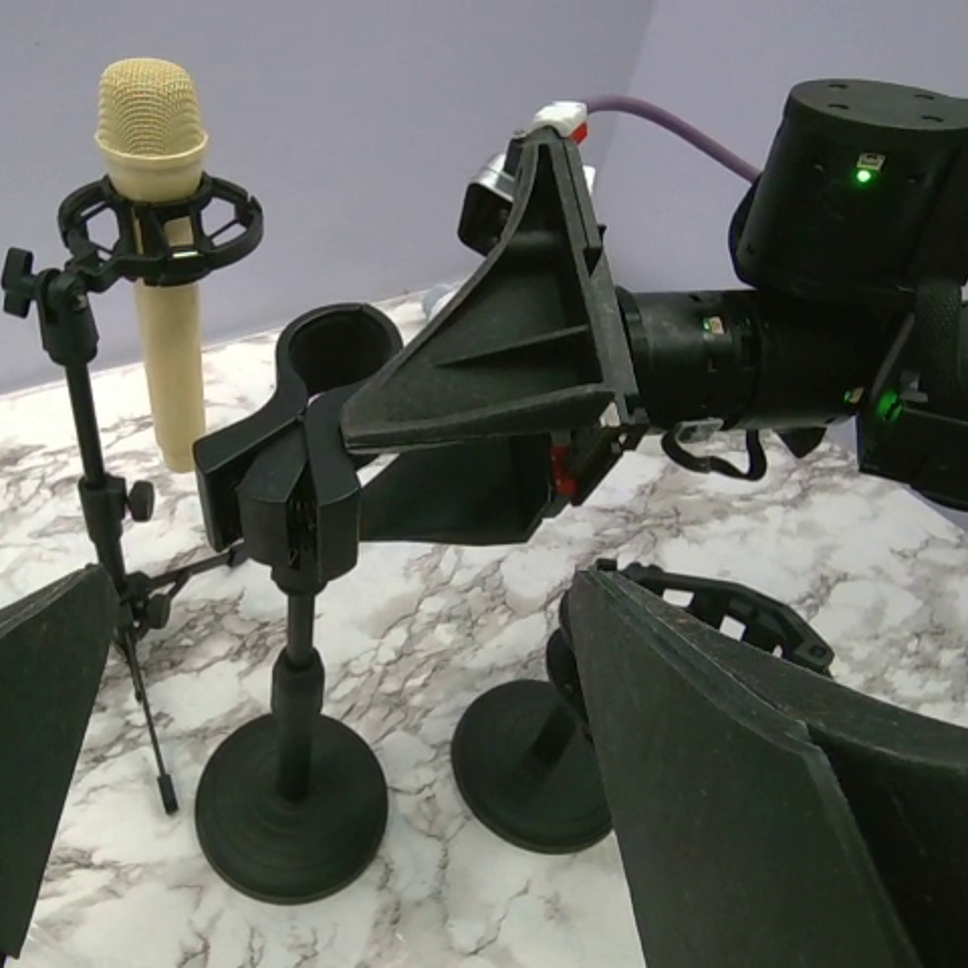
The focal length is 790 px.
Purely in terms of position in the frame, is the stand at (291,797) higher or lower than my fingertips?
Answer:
lower
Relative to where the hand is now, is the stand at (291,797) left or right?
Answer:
left
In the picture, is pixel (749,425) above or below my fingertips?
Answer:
above
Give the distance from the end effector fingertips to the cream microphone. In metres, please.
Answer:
0.278
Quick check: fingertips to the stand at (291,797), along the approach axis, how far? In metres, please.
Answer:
0.070
